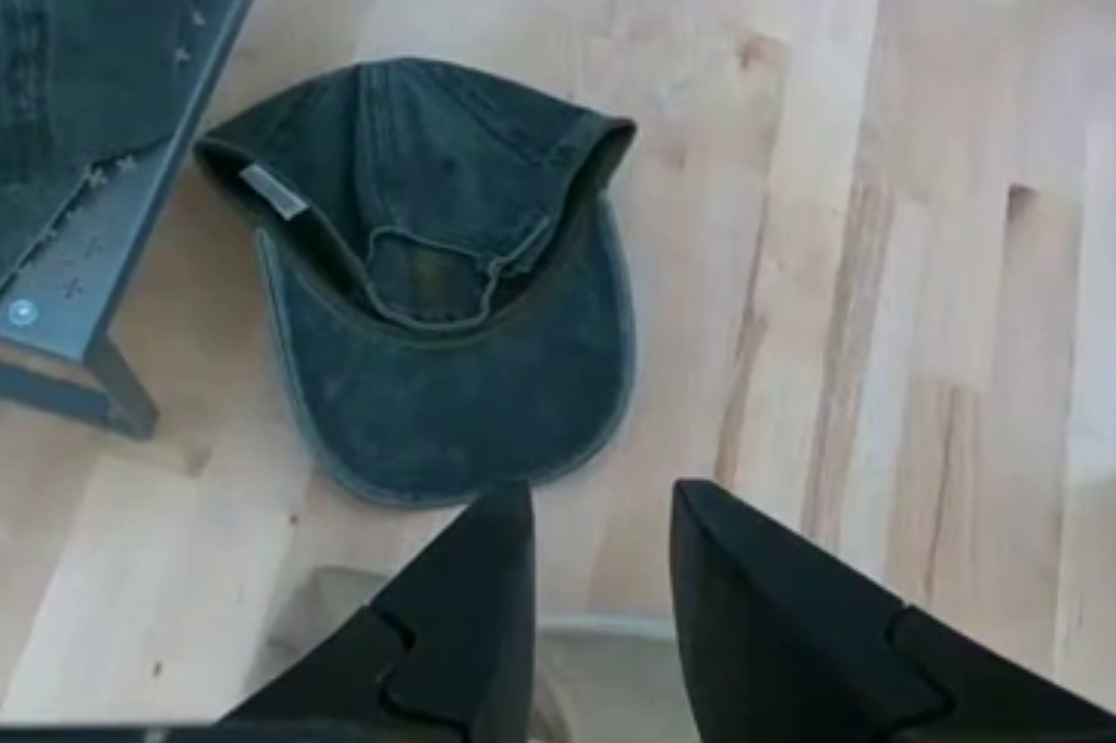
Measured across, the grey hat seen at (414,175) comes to 17.3 cm.
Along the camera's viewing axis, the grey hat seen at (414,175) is 49.7 cm out.
